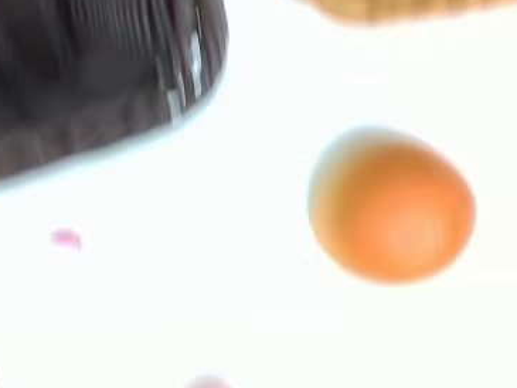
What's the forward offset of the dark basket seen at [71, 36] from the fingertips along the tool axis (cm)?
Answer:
20.6
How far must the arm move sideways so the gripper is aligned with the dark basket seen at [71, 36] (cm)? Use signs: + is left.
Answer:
7.2
